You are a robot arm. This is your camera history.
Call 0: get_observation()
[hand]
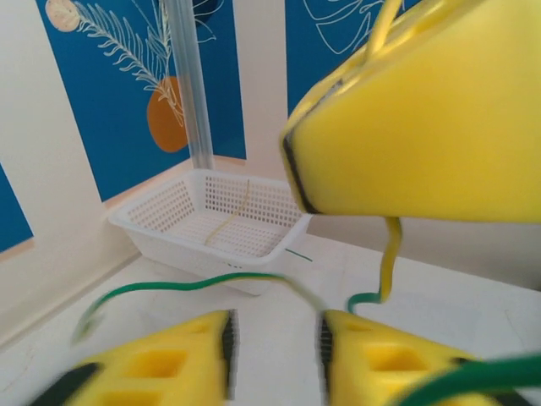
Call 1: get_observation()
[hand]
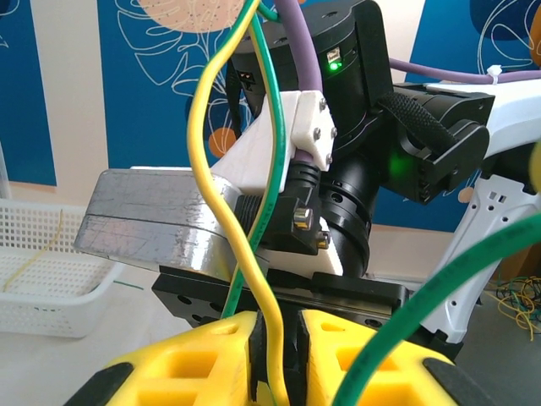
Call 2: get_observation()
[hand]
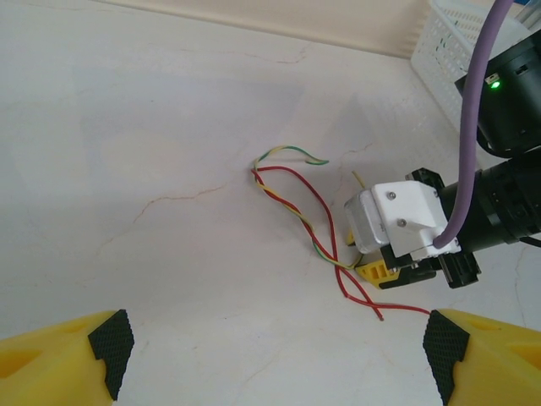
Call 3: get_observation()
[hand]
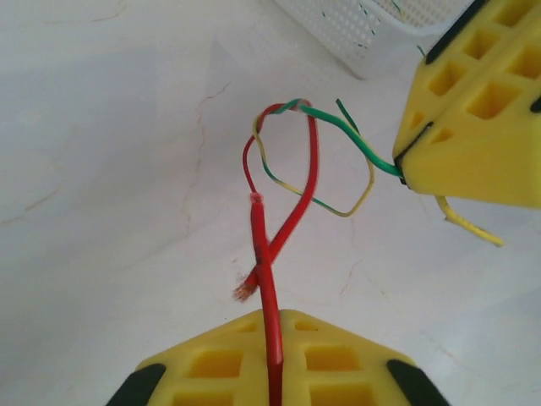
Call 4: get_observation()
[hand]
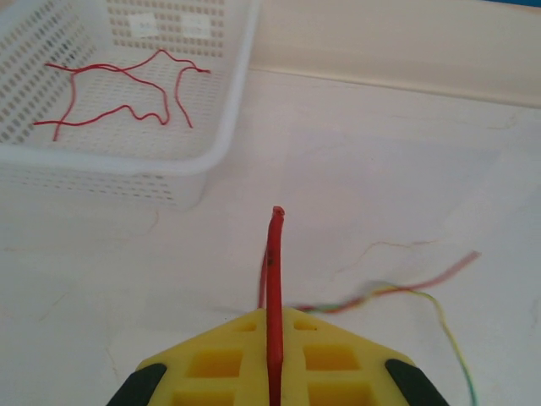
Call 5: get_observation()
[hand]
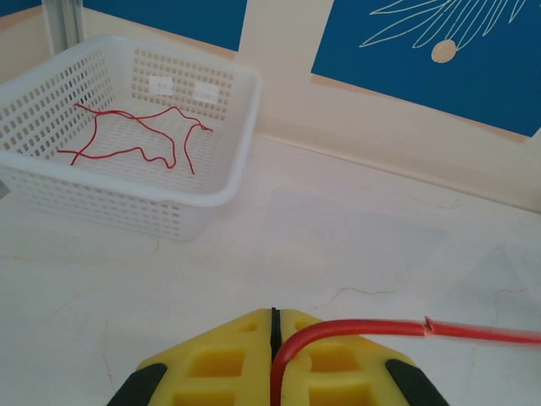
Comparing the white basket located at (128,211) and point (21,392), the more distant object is the white basket located at (128,211).
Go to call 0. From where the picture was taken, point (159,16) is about 25.6 inches away.
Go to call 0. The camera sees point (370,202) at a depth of 1.9 inches.
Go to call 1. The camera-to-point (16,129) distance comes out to 24.8 inches.
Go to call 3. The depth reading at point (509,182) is 3.6 inches.
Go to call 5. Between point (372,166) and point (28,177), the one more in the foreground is point (28,177).
